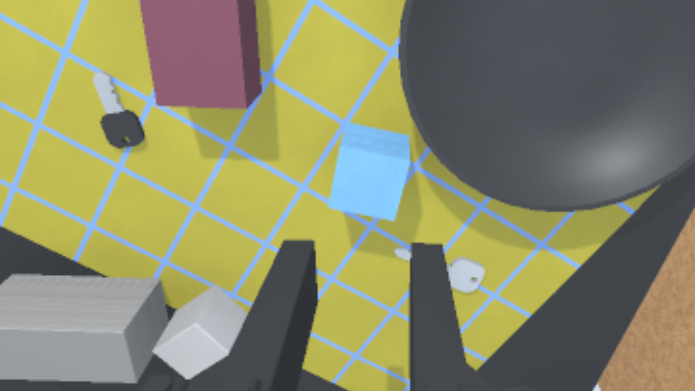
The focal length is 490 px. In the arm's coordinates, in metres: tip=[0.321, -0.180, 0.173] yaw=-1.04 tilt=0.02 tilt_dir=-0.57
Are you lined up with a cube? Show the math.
Cube: at (370, 172)
Where the gripper would land: (374, 162)
Error right in the image ≈ -0.002 m
Error up in the image ≈ -0.006 m
Image right, in the arm's axes = (cos(yaw), sin(yaw)) = (cos(-1.04), sin(-1.04)) = (0.506, -0.862)
Image up, in the arm's axes = (-sin(yaw), cos(yaw)) = (0.862, 0.506)
Move = error right × image right + error up × image up = -0.002 × (0.506, -0.862) + (-0.006) × (0.862, 0.506) = (-0.006, -0.001) m
Target = tip + move = (0.321, -0.180) + (-0.006, -0.001) = (0.315, -0.181) m
Length of the move = √((-0.006)² + (-0.001)²) = 0.006 m
Lined up (within 0.02 m)? 0.006 < 0.02, so yes
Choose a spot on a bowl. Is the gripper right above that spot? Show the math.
Bowl: at (590, 20)
Where the gripper would land: (374, 162)
Error right in the image ≈ 0.096 m
Error up in the image ≈ 0.059 m
Image right, in the arm's axes = (cos(yaw), sin(yaw)) = (cos(-1.04), sin(-1.04)) = (0.506, -0.862)
Image up, in the arm's axes = (-sin(yaw), cos(yaw)) = (0.862, 0.506)
Move = error right × image right + error up × image up = 0.096 × (0.506, -0.862) + 0.059 × (0.862, 0.506) = (0.099, -0.053) m
Target = tip + move = (0.321, -0.180) + (0.099, -0.053) = (0.420, -0.233) m
Length of the move = √(0.099² + (-0.053)²) = 0.112 m
Lined up (within 0.02 m)? 0.112 ≥ 0.02, so no
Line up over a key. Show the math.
Key: at (459, 272)
Where the gripper would land: (374, 162)
Error right in the image ≈ 0.047 m
Error up in the image ≈ -0.082 m
Image right, in the arm's axes = (cos(yaw), sin(yaw)) = (cos(-1.04), sin(-1.04)) = (0.506, -0.862)
Image up, in the arm's axes = (-sin(yaw), cos(yaw)) = (0.862, 0.506)
Move = error right × image right + error up × image up = 0.047 × (0.506, -0.862) + (-0.082) × (0.862, 0.506) = (-0.047, -0.082) m
Target = tip + move = (0.321, -0.180) + (-0.047, -0.082) = (0.274, -0.262) m
Length of the move = √((-0.047)² + (-0.082)²) = 0.095 m
Lined up to begin with (within 0.02 m)? 0.095 ≥ 0.02, so no
